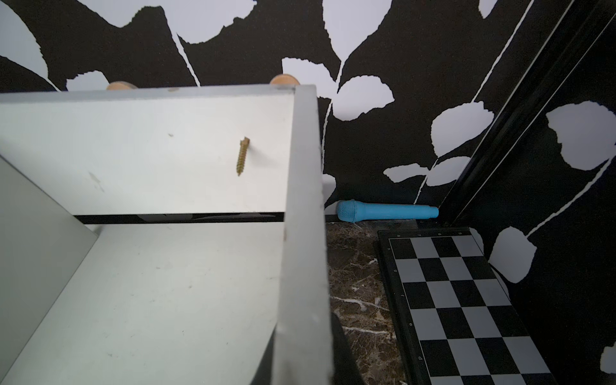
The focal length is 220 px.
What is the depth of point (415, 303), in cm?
34.3
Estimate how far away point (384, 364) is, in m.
0.330
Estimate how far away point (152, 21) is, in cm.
25.3
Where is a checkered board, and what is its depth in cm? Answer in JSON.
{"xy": [465, 341], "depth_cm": 30.9}
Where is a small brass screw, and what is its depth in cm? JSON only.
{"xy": [244, 142], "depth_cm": 11.9}
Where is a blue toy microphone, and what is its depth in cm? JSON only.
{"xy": [351, 210], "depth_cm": 46.9}
